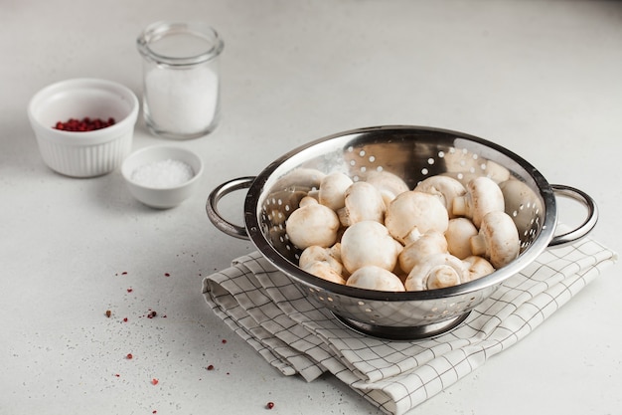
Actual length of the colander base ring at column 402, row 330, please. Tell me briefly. Probably 3.6 inches.
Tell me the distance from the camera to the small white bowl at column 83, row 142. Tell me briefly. Roughly 45.7 inches.
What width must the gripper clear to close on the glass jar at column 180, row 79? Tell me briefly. roughly 2.7 inches
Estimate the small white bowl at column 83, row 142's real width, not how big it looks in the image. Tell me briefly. 3.6 inches wide.
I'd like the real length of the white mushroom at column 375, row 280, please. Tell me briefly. Looks like 1.4 inches.
